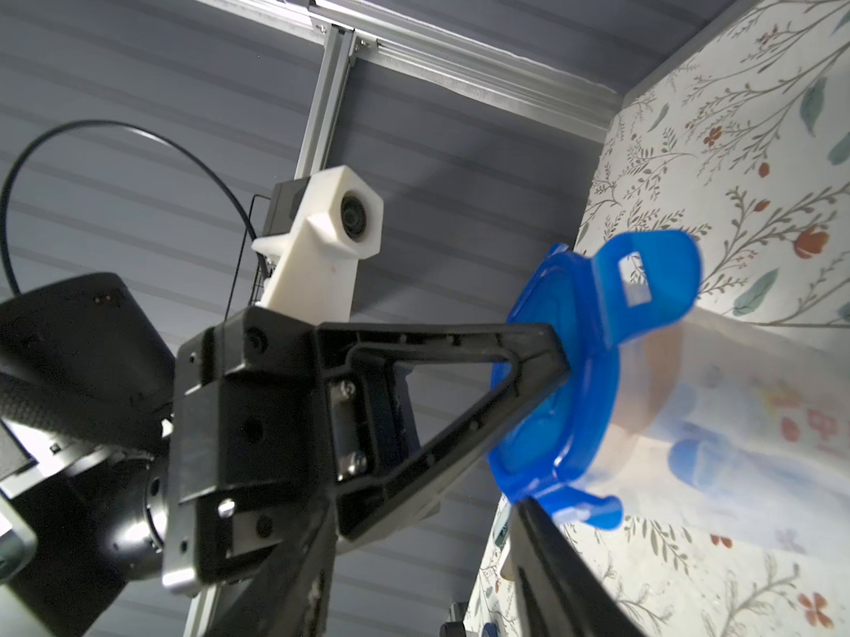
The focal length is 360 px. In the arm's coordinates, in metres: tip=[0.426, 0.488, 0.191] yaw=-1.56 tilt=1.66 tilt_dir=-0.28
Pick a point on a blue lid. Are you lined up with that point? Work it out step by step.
Blue lid: pixel (537, 463)
Going straight down, the gripper lands at: (429, 516)
Error right in the image ≈ 0.015 m
Error up in the image ≈ 0.014 m
Image right, in the arm's axes = (cos(yaw), sin(yaw)) = (cos(-1.56), sin(-1.56)) = (0.011, -1.000)
Image up, in the arm's axes = (-sin(yaw), cos(yaw)) = (1.000, 0.011)
Move = error right × image right + error up × image up = 0.015 × (0.011, -1.000) + 0.014 × (1.000, 0.011) = (0.014, -0.015) m
Goal = tip + move = (0.426, 0.488) + (0.014, -0.015) = (0.440, 0.473) m
Length of the move = √(0.014² + (-0.015)²) = 0.021 m
Lined up (within 0.02 m)? 0.021 ≥ 0.02, so no
